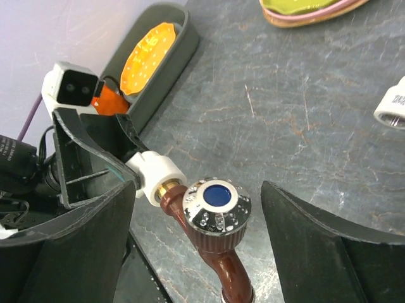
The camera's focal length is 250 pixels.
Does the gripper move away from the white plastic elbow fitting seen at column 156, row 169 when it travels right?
Yes

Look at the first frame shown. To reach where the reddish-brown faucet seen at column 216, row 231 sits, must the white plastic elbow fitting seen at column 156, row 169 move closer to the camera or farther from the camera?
Closer

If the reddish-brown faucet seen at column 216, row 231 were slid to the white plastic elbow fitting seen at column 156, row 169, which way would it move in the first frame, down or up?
Up

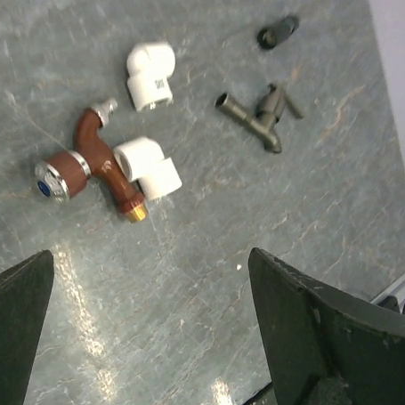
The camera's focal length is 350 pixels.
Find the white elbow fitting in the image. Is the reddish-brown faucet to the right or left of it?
Left

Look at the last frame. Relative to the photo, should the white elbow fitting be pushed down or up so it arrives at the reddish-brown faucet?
Down

